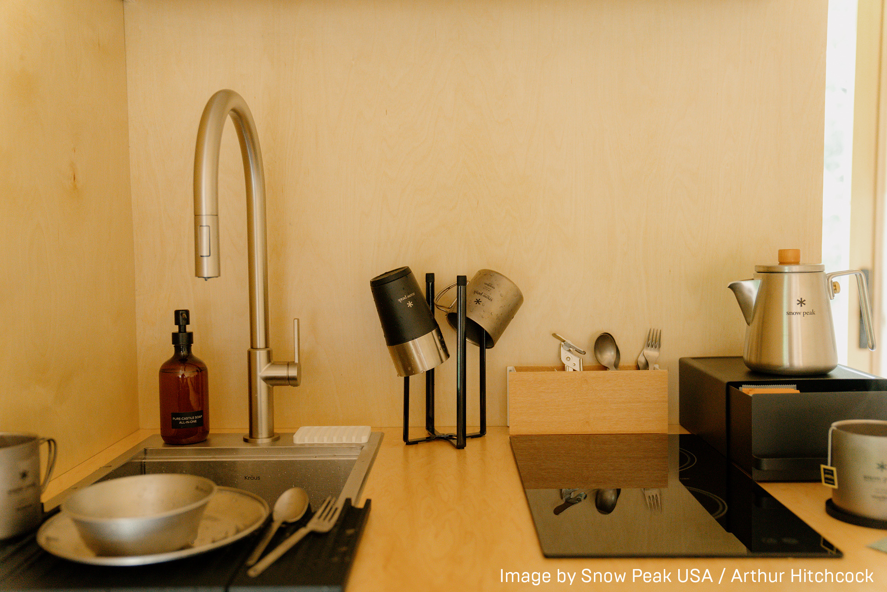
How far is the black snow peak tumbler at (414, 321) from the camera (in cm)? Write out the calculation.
Edge pixels: (389, 271), (426, 370)
Real size across the line of sight ≈ 18.1 cm
Size in pixels = √((426 - 389)² + (370 - 271)²) = 106 px
Focal length ≈ 600 px
Depth = focal length × real size / size in pixels = 600 × 18.1 / 106 = 102.5 cm
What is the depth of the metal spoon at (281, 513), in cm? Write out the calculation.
Edge pixels: (308, 499), (245, 563)
Real size across the line of sight ≈ 11.1 cm
Size in pixels = √((308 - 245)² + (563 - 499)²) = 90 px
Depth = focal length × real size / size in pixels = 600 × 11.1 / 90 = 74.0 cm
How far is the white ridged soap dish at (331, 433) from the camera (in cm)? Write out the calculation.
Edge pixels: (294, 434), (370, 434)
Real size across the line of sight ≈ 13.9 cm
Size in pixels = 370 - 294 = 76 px
Depth = focal length × real size / size in pixels = 600 × 13.9 / 76 = 109.7 cm
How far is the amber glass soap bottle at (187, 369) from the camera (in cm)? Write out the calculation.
Edge pixels: (181, 309), (185, 444)
Real size across the line of sight ≈ 23.8 cm
Size in pixels = √((185 - 181)² + (444 - 309)²) = 135 px
Depth = focal length × real size / size in pixels = 600 × 23.8 / 135 = 105.8 cm
